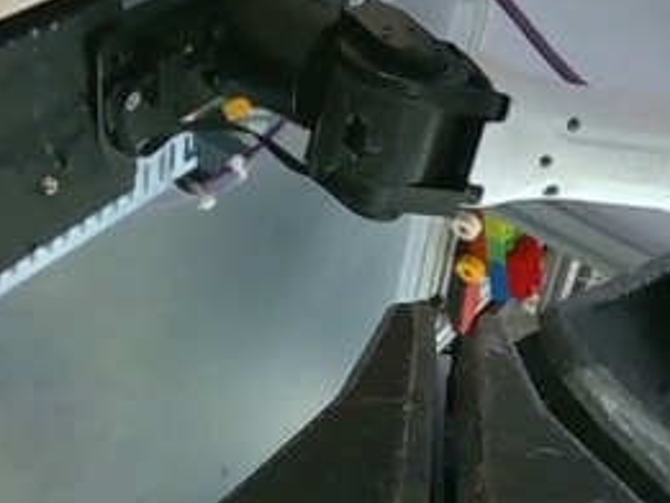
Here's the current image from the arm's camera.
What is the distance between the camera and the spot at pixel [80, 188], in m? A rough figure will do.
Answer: 0.54 m
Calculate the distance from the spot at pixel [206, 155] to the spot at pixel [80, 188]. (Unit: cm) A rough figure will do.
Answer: 9 cm
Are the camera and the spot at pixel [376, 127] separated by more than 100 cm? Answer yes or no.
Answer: no
